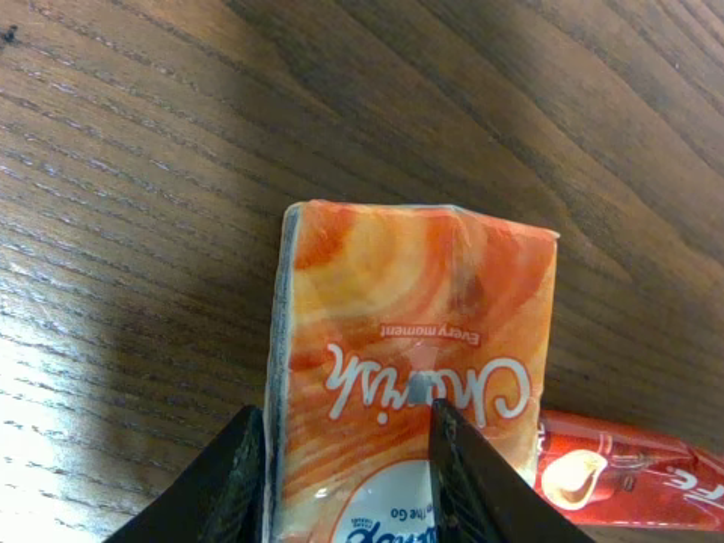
What's the depth to the packet at (414,284)? [centimeters] Roughly is fine. Answer in a sentence.
The camera's distance to the packet at (414,284) comes out to 9cm.

How far vertically does the packet at (414,284) sit from the gripper's forward line, in the gripper's own frame? [centimeters] Roughly is fine. Answer in a sentence.
The TCP, moving up or down in the tool frame to center on the packet at (414,284), needs to go 3cm up.

On which side, left or right, of the fingers is the packet at (414,284)? Answer in a sentence.
Horizontally, the packet at (414,284) is offset from the gripper to the right.

